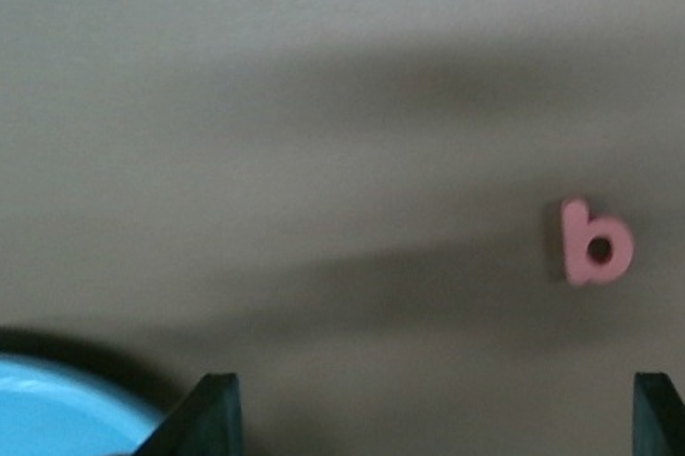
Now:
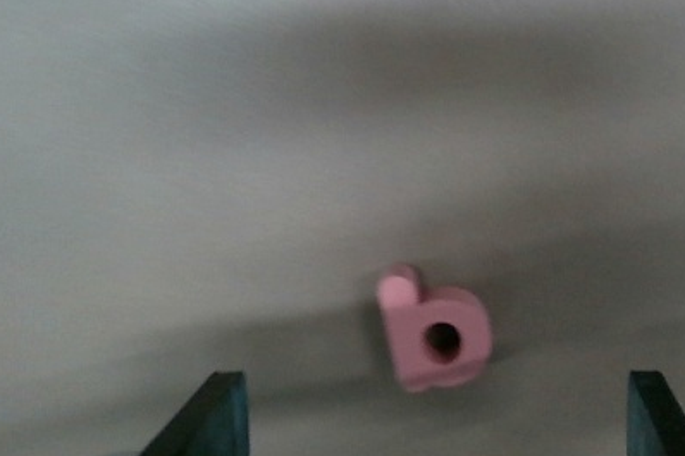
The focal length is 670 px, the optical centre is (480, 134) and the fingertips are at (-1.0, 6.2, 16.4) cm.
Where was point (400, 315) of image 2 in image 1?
[575, 229]
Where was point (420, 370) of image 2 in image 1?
[582, 270]
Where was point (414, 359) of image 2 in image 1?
[580, 261]
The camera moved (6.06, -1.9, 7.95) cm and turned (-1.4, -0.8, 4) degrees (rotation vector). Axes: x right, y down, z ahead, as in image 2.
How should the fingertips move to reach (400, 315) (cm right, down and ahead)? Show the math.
Same point in image 1: (575, 229)
Lens distortion: small
Corrected for the turn = (575, 229) rotated by (1.4, 0.8, -4) degrees = (590, 205)
Parallax in x = 590 - 400 = 190 px
Pixels from centre = 590 - 480 = 110 px
Depth = (focal length * move right - pixels from centre * move ahead) / parallax = (670 * 6.06 - 110 * 7.95) / 190 = (4060.2 - 874.5) / 190 = 3185.7 / 190 = 16.8 cm
Right of the camera = (x - centre x) * depth / focal length = (400 - 480) * 16.8 / 670 = -2.0 cm
Down from the camera = (y - centre y) * depth / focal length = (315 - 134) * 16.8 / 670 = 4.5 cm
Offset = (right, down, depth) - fingertips = (-2.0, 4.5, 16.8) - (-1.0, 6.2, 16.4) = (-1.0, -1.7, 0.4) cm
Between the fingers? maybe
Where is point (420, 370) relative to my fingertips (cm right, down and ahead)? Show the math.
Same point in image 1: (582, 270)
Lens distortion: small
Corrected for the turn = (582, 270) rotated by (1.4, 0.8, -4) degrees = (600, 246)
Parallax in x = 600 - 420 = 180 px
Pixels from centre = 600 - 480 = 120 px
Depth = (focal length * move right - pixels from centre * move ahead) / parallax = (670 * 6.06 - 120 * 7.95) / 180 = (4060.2 - 954) / 180 = 3106.2 / 180 = 17.3 cm
Right of the camera = (x - centre x) * depth / focal length = (420 - 480) * 17.3 / 670 = -1.5 cm
Down from the camera = (y - centre y) * depth / focal length = (370 - 134) * 17.3 / 670 = 6.1 cm
Offset = (right, down, depth) - fingertips = (-1.5, 6.1, 17.3) - (-1.0, 6.2, 16.4) = (-0.5, -0.1, 0.9) cm
Between the fingers? maybe
